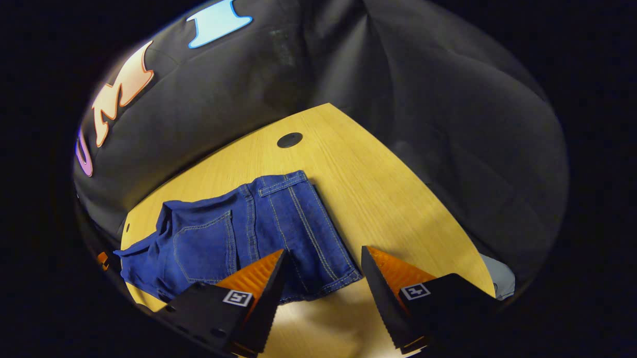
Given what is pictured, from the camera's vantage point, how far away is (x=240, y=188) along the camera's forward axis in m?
0.203

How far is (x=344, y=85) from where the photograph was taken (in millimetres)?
412

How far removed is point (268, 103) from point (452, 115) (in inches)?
20.15

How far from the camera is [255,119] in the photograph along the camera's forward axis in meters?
0.388

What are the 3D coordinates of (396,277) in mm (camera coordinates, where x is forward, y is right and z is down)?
(75, 47, 68)

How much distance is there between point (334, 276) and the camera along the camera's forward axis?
0.123 metres

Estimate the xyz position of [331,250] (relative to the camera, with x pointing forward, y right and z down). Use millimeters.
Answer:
(142, 12, 76)

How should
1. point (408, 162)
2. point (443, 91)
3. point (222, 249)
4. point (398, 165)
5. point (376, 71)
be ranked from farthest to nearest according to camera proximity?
point (408, 162) → point (376, 71) → point (443, 91) → point (398, 165) → point (222, 249)

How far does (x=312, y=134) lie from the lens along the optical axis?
1.062ft

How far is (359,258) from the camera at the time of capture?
5.46 inches

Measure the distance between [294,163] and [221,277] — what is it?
0.219 meters

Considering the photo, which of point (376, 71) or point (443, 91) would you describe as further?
point (376, 71)

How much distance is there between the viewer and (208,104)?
30.1cm

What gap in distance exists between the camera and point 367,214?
172 millimetres

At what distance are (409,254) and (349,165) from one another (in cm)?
15.7

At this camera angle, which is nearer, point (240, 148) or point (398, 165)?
point (398, 165)

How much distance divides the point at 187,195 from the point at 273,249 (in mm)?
304

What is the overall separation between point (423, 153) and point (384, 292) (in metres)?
0.566

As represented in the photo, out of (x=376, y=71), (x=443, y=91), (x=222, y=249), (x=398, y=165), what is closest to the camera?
(x=222, y=249)

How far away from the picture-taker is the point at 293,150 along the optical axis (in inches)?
11.75

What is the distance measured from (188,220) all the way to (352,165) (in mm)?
275

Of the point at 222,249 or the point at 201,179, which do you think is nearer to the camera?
the point at 222,249

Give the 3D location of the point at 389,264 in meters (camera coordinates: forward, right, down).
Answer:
(0.094, 0.050, 0.068)
